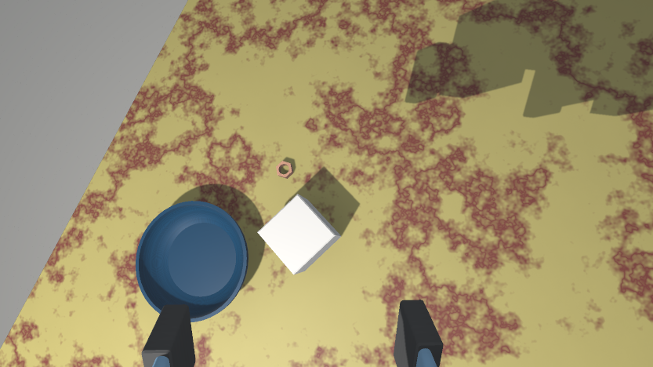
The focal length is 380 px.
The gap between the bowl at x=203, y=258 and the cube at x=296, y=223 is 0.016 meters.
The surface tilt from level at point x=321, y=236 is 0 deg.
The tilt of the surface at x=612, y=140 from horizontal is 0 deg.
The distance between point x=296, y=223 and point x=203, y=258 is 0.098 meters.
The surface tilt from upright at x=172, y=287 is 56 deg.
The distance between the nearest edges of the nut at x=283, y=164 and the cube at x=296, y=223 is 0.026 meters.
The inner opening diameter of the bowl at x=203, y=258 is 0.089 meters.
